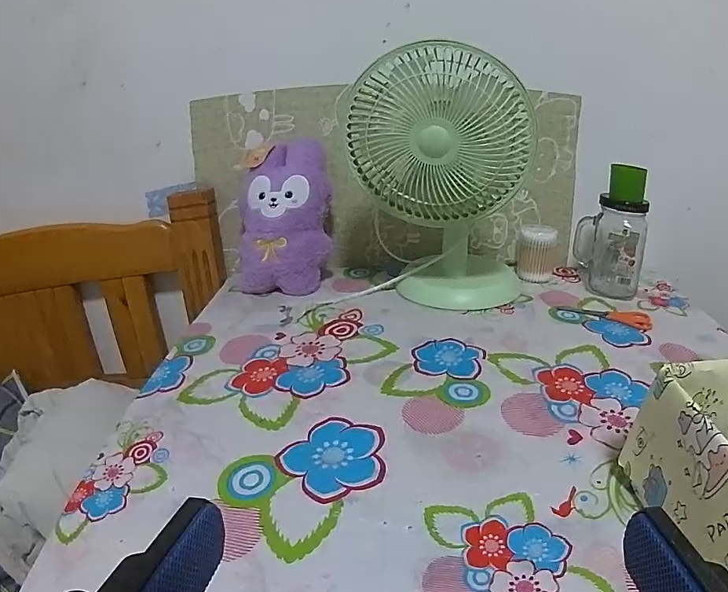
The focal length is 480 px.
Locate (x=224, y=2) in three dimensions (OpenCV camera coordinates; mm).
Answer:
(-223, -453, 621)

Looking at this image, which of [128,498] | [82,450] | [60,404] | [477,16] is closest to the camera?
[128,498]

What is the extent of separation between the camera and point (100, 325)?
813 millimetres

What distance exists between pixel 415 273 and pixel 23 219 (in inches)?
29.10

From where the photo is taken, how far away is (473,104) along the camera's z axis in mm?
467

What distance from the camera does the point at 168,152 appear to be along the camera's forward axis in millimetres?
712

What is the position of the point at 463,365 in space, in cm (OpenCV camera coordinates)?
(9.9, 6.9, 47.1)

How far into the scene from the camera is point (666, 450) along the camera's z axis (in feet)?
0.80

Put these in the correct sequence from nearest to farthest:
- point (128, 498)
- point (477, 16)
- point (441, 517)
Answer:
point (441, 517), point (128, 498), point (477, 16)

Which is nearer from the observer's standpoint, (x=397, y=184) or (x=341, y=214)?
(x=397, y=184)

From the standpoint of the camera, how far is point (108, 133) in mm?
698

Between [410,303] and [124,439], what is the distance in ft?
1.25

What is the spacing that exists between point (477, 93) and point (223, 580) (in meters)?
0.48

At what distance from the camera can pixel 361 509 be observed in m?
0.30

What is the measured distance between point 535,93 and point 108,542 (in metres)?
0.75

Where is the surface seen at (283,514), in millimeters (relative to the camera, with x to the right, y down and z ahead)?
(-58, 146, 302)

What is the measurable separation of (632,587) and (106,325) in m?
0.88

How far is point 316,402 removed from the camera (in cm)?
42.6

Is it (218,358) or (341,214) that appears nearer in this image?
(218,358)

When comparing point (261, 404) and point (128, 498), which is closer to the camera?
point (128, 498)

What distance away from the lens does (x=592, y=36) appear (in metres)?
0.61

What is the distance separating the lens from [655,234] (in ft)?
2.35

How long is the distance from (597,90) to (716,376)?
21.55 inches
